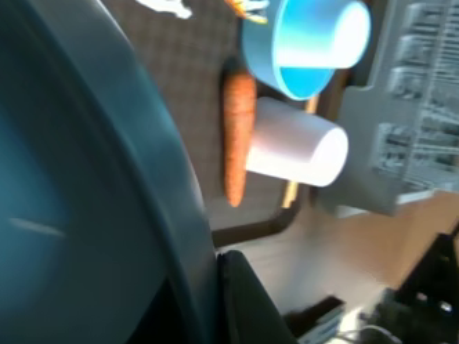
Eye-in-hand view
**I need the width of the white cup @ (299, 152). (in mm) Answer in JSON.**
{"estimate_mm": 60}

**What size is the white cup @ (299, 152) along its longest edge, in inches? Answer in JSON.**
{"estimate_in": 3}

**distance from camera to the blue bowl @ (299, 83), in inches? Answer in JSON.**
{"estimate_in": 17}

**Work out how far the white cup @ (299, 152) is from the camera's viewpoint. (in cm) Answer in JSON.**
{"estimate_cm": 39}

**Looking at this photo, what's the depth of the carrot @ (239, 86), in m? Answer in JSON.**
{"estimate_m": 0.38}

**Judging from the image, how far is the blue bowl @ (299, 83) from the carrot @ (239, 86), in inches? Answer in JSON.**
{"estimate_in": 3}

